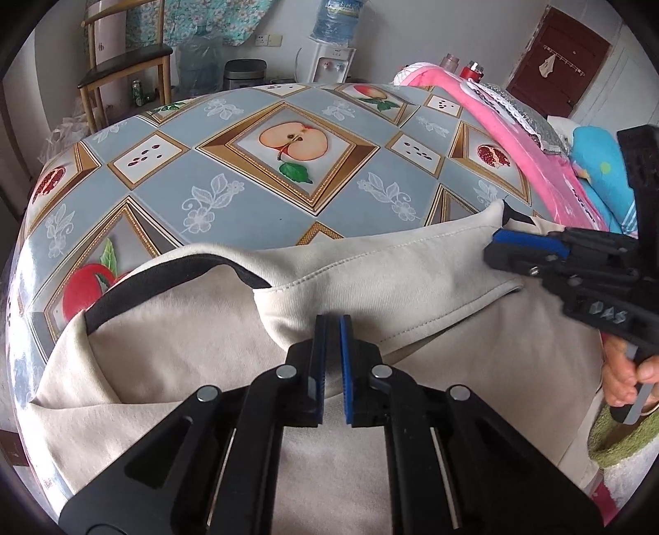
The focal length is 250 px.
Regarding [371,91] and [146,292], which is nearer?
[146,292]

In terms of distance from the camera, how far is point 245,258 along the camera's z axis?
0.349 feet

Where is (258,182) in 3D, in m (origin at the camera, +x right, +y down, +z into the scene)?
(-0.056, -0.061, 0.183)

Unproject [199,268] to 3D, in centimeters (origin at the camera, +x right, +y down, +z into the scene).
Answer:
(-6.6, 0.3, 11.5)

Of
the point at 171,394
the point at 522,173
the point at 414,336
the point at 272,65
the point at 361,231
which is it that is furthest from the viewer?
the point at 272,65

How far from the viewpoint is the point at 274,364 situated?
0.376 feet

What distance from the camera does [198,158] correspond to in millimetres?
184

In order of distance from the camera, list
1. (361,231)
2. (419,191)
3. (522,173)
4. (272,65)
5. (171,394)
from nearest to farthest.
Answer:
(171,394) < (361,231) < (419,191) < (522,173) < (272,65)

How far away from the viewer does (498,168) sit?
0.944 ft

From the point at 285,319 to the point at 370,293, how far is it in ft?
0.14

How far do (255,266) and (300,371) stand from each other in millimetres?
50

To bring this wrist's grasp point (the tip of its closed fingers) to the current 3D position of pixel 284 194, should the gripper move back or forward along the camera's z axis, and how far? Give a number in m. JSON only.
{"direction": "forward", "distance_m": 0.052}

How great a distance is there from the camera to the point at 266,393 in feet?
0.22

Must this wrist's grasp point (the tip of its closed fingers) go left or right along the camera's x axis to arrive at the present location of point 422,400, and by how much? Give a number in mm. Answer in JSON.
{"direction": "right", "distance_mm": 27}

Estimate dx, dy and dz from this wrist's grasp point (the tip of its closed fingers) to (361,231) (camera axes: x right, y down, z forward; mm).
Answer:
(21, -56, 50)

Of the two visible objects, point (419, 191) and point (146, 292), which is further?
point (419, 191)

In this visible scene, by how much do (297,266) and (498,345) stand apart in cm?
14.1

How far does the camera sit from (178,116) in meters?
0.21

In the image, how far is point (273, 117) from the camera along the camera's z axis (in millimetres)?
237

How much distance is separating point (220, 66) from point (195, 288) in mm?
1537

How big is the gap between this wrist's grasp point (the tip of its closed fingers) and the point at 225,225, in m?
0.10

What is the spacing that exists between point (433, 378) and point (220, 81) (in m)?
1.62

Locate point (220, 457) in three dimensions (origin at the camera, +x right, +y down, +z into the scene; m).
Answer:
(-0.033, 0.058, 0.052)

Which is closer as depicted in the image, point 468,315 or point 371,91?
point 468,315

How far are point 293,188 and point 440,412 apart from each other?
6.83 inches

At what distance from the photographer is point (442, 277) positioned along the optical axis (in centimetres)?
13.4

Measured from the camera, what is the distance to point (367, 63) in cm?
141.8
